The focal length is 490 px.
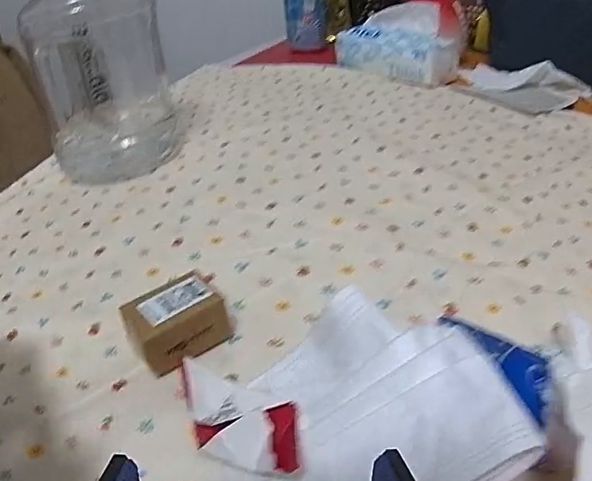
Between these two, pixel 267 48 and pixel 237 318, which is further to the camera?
pixel 267 48

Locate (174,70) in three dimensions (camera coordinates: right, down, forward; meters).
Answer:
(-0.314, -0.471, 1.246)

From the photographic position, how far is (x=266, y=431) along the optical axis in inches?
7.02

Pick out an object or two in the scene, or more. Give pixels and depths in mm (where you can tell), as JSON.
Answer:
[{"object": "labelled cardboard box", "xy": [179, 322], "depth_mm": 219}, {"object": "clear water jug", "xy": [99, 75]}, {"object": "flowered tablecloth", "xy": [414, 202], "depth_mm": 348}]

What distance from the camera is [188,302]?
0.228 m

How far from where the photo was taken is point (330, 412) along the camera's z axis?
0.595 feet

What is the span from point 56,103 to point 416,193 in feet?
0.981

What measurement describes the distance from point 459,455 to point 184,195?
287 millimetres

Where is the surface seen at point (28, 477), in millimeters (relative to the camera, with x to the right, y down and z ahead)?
(-121, 102, 177)

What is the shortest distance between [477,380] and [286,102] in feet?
1.417

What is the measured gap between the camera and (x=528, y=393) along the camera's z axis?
0.590 ft

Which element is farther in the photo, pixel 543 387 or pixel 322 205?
pixel 322 205

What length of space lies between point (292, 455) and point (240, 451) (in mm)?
24

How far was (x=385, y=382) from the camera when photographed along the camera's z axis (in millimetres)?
173

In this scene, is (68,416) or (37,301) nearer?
(68,416)

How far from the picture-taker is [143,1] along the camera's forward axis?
35.1 cm

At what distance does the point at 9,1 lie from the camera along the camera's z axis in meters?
1.337

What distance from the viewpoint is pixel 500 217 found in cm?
32.9
